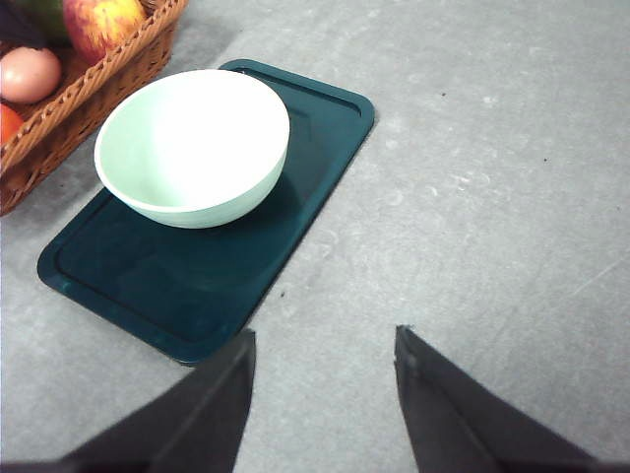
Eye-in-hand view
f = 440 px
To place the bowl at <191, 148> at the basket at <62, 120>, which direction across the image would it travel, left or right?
left
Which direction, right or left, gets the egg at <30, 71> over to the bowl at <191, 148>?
right
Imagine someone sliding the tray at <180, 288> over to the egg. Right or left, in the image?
left
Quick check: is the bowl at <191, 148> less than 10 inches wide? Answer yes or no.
Yes.
